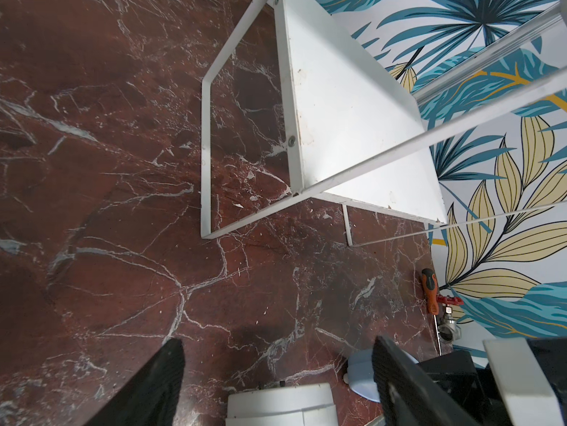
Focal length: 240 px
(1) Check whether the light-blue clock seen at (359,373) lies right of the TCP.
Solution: Yes
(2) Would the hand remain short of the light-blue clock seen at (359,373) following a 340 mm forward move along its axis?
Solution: No
